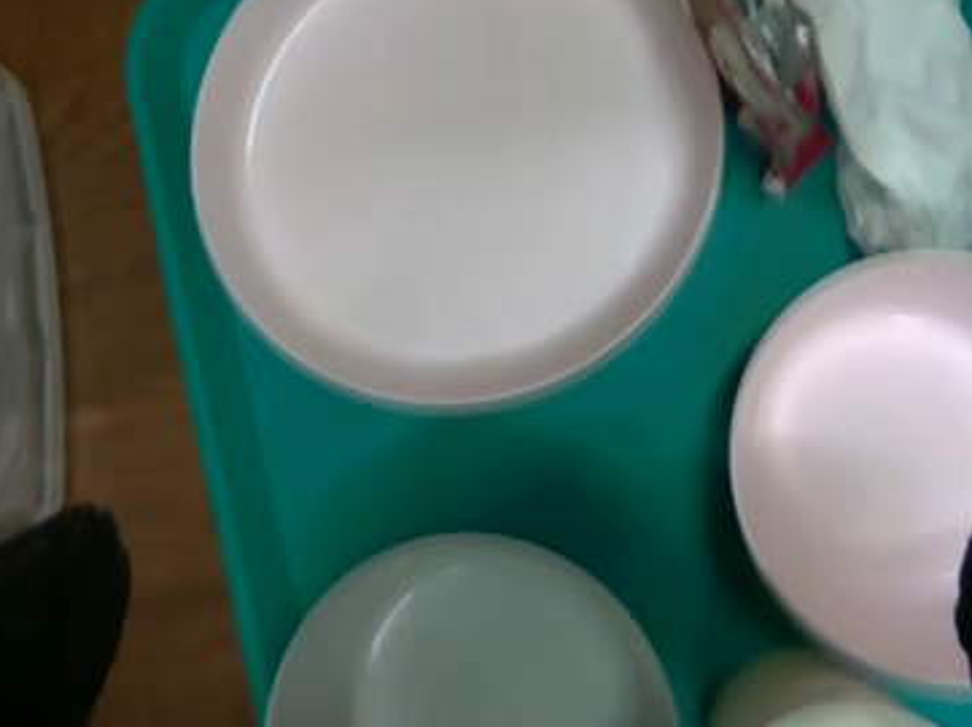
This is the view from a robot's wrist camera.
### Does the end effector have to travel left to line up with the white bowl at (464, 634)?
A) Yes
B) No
A)

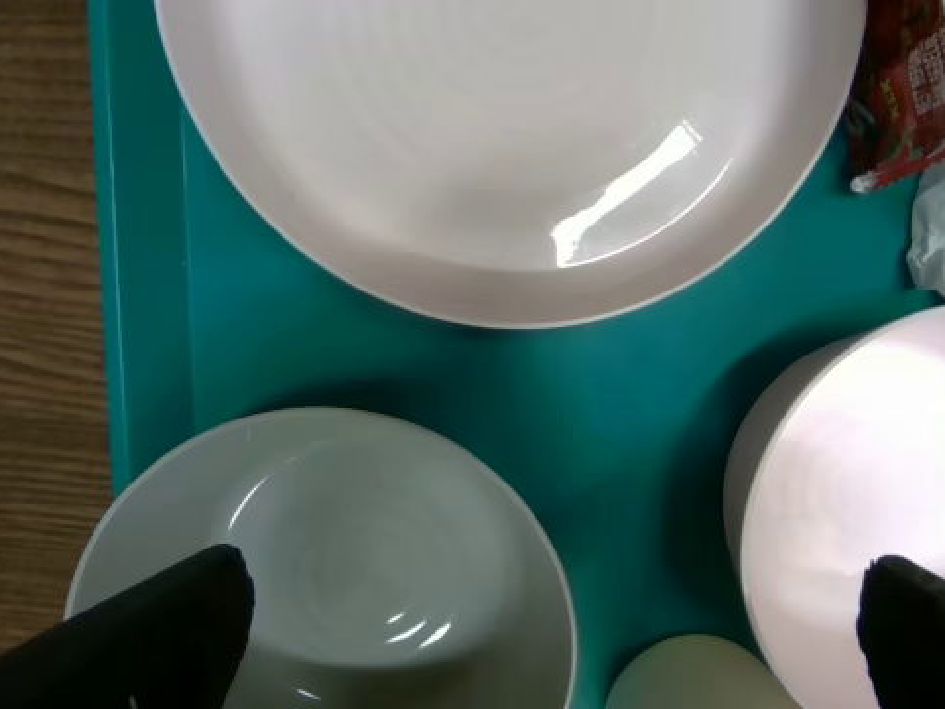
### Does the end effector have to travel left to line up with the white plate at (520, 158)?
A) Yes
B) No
A)

